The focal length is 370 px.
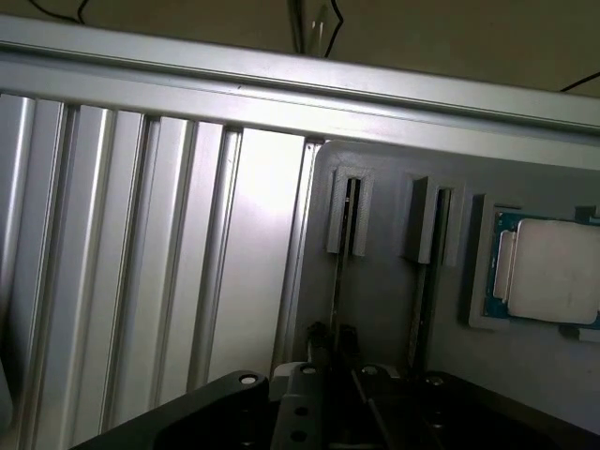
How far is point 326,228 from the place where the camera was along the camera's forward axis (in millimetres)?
168

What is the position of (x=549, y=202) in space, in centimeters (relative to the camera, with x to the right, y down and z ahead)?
(11.2, -1.2, 16.4)

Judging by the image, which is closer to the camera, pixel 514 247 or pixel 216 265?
pixel 514 247

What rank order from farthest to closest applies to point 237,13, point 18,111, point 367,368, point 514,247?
point 237,13 > point 18,111 > point 514,247 > point 367,368

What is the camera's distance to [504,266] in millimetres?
155

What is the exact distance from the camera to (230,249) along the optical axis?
17.8 cm

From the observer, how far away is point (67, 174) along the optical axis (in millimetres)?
180

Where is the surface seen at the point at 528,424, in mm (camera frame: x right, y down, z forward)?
(49, 42, 79)

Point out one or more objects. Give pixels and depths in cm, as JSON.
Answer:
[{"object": "slatted metal table", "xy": [141, 262], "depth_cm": 18.1}, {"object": "square processor chip", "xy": [552, 272], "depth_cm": 15.3}, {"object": "grey holder", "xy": [385, 310], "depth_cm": 16.9}, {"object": "ram", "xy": [337, 281], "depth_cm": 16.8}]

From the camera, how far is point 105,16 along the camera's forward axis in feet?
3.471

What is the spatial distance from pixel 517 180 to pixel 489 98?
0.133ft

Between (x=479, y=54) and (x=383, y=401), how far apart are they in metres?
1.199

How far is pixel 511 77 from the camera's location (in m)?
1.040

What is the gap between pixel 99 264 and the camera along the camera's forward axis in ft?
0.588

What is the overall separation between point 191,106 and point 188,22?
1.064 meters

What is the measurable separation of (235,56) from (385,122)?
0.078m

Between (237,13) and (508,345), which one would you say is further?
(237,13)

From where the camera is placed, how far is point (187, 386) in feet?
0.594
